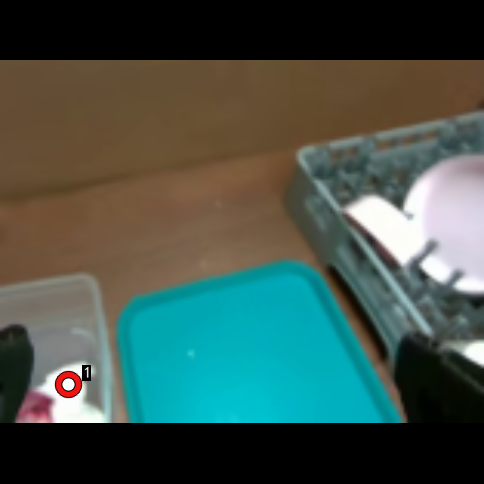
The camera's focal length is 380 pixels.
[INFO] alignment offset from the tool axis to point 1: 0.162 m to the left, 0.284 m down
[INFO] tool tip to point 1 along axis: 0.222 m
